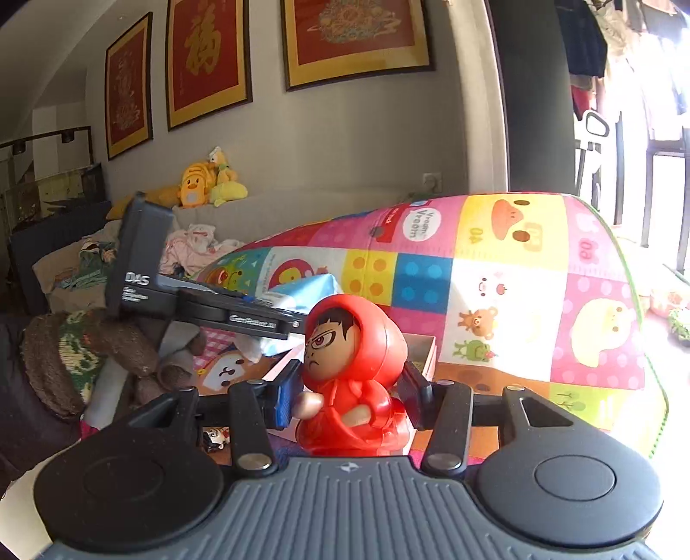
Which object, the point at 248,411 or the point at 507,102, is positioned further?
the point at 507,102

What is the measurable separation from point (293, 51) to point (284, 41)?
0.089 metres

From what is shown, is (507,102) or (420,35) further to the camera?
(420,35)

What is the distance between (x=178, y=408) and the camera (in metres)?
0.075

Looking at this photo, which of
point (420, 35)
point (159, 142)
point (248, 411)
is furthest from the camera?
point (159, 142)

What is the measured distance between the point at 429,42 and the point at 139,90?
1.952 metres

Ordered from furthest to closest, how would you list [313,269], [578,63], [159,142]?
[159,142] → [578,63] → [313,269]

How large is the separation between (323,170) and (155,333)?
1349 mm

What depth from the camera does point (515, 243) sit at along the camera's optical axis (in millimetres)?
482

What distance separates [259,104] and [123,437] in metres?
1.693

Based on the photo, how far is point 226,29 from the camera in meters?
1.238

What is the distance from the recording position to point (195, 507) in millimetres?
40

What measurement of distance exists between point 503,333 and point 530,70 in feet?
2.693

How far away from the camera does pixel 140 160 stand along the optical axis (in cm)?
181.5

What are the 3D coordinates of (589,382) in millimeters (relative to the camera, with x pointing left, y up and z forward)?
(-400, -154, 408)

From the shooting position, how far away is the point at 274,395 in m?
0.100

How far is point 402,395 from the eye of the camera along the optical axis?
12.0 centimetres

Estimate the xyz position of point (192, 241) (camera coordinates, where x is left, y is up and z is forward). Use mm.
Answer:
(677, 212, 1270)

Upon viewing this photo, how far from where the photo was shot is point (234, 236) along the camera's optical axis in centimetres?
140.6

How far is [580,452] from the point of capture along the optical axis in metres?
0.049

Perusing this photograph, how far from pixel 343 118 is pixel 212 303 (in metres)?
1.333

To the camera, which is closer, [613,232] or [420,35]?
[613,232]

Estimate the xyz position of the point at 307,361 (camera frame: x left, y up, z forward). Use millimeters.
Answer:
(17, -29, 128)
